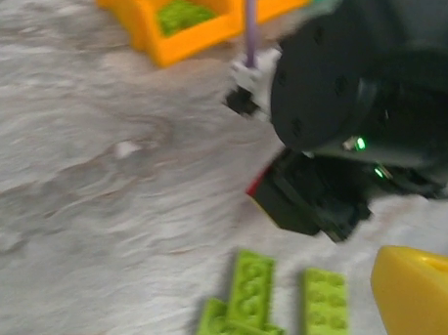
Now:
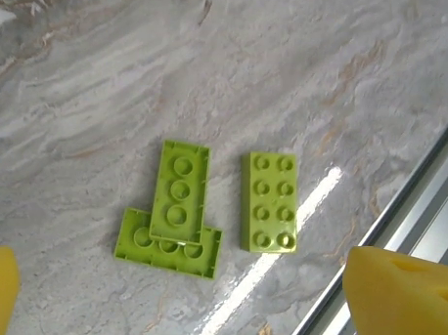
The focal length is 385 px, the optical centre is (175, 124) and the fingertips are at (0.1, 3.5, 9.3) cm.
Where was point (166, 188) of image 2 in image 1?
[240, 286]
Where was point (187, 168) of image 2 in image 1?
[257, 273]
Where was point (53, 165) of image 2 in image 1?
[154, 257]
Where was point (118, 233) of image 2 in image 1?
[199, 321]
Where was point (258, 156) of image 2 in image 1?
[314, 271]
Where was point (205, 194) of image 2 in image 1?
[271, 298]
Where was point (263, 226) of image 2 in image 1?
[319, 330]
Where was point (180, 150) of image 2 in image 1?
[252, 259]
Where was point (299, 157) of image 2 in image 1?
[348, 281]
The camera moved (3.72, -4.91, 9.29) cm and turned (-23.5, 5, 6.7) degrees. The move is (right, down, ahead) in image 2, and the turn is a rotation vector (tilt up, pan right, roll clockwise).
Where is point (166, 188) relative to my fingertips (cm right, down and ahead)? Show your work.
Match in image 1: (240, 286)
Lens distortion: small
Corrected for the turn = (240, 286) rotated by (23.5, -5, -6.7) degrees = (210, 113)
Shift in y = 113 - 188 = -75 px
Pixels from centre = 113 - 124 = -11 px
Depth = (focal length * move down - pixels from centre * move ahead) / shift = (385 * (-4.91) - (-11) * 9.29) / (-75) = (-1890.35 - (-102.19)) / (-75) = -1788.16 / (-75) = 23.8 cm
Right of the camera = (x - centre x) * depth / focal length = (166 - 175) * 23.8 / 385 = -0.6 cm
Down from the camera = (y - centre y) * depth / focal length = (188 - 124) * 23.8 / 385 = 4.0 cm
Offset = (right, down, depth) - fingertips = (-0.6, 4.0, 23.8) - (0.1, 3.5, 9.3) = (-0.7, 0.5, 14.5) cm
Between the fingers? no
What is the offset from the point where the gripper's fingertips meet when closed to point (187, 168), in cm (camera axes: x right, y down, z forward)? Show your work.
Match in image 1: (257, 273)
Lens distortion: small
Corrected for the turn = (257, 273) rotated by (23.5, -5, -6.7) degrees = (225, 100)
Shift in y = 100 - 168 = -68 px
Pixels from centre = 100 - 124 = -24 px
Depth = (focal length * move down - pixels from centre * move ahead) / shift = (385 * (-4.91) - (-24) * 9.29) / (-68) = (-1890.35 - (-222.96)) / (-68) = -1667.39 / (-68) = 24.5 cm
Right of the camera = (x - centre x) * depth / focal length = (187 - 175) * 24.5 / 385 = 0.8 cm
Down from the camera = (y - centre y) * depth / focal length = (168 - 124) * 24.5 / 385 = 2.8 cm
Offset = (right, down, depth) - fingertips = (0.8, 2.8, 24.5) - (0.1, 3.5, 9.3) = (0.7, -0.7, 15.2) cm
Between the fingers? no
